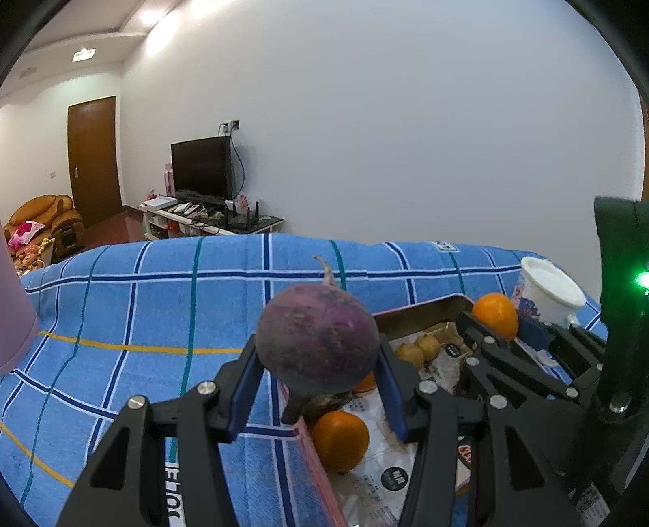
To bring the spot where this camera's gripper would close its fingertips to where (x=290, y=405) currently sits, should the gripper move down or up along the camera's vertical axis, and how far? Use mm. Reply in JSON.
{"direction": "down", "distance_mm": 21}

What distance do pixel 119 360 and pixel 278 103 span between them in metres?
1.511

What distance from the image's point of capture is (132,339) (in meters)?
0.198

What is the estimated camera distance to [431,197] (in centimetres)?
102.8

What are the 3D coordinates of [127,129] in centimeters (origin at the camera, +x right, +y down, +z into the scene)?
(-273.9, -213.8, 231.6)

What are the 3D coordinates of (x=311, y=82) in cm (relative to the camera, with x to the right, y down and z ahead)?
(-3.0, -106.1, 104.8)

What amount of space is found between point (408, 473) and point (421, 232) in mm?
1157

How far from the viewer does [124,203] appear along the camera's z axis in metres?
3.129

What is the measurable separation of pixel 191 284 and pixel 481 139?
3.841ft

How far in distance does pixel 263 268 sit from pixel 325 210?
1.169 m

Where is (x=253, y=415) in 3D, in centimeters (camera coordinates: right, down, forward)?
(-4.8, 10.4, 16.2)

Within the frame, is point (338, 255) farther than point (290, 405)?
Yes

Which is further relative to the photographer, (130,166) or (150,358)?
(130,166)

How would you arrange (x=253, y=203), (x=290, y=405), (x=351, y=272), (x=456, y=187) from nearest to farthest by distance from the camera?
(x=290, y=405), (x=351, y=272), (x=456, y=187), (x=253, y=203)

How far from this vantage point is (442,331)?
244mm

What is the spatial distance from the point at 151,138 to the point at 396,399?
320.2 cm

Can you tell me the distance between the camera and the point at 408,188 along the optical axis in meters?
1.070

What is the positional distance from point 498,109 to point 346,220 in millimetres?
996

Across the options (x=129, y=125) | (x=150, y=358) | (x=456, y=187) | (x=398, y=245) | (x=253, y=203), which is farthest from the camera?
(x=129, y=125)

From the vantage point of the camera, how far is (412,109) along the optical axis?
0.884 meters

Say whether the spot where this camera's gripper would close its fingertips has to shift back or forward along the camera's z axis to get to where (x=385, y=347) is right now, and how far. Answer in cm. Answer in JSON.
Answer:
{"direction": "back", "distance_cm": 3.1}

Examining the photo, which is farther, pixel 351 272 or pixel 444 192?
pixel 444 192

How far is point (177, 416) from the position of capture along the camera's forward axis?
0.064 meters

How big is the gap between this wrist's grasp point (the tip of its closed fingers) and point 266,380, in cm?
9.0

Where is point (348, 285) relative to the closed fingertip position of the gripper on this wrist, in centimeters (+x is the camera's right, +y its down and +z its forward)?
(3.3, -2.6, 12.6)

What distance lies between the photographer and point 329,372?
8.1 centimetres

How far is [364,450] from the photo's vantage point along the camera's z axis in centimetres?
12.2
